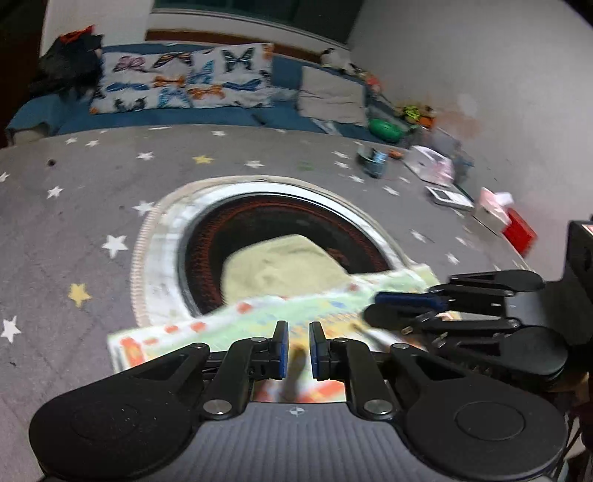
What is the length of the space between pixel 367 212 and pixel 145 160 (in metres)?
0.320

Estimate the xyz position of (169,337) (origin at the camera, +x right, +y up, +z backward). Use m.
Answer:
(-0.084, -0.050, -0.161)

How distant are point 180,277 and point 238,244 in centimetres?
7.0

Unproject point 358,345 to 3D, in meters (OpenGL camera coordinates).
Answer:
(0.022, -0.031, -0.097)

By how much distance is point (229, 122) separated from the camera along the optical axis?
4.239 feet

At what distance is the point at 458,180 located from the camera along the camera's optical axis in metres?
1.757

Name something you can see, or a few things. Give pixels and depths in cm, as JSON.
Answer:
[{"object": "folded pale yellow garment", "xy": [282, 267], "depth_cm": 25.6}, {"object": "round black-and-red mat", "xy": [163, 260], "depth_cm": 22.4}, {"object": "red box", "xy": [519, 230], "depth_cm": 117.0}, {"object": "green ball", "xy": [386, 130], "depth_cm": 181.3}, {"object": "grey star-printed sheet", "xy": [74, 223], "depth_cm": 21.1}, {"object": "grey cushion", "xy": [330, 96], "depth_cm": 183.6}]

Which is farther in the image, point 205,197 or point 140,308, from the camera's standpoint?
point 205,197

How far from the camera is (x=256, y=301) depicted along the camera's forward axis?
19.9 cm

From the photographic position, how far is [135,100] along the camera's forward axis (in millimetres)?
1123

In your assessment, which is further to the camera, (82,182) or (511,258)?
(511,258)

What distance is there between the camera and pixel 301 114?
1.788m

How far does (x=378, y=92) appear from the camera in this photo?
2.112 meters

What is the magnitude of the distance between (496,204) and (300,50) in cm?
219.7

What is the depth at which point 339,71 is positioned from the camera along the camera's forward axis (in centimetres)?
188.8

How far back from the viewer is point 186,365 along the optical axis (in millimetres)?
75

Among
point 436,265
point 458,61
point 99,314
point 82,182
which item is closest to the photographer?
point 99,314

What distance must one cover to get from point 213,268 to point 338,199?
0.218m
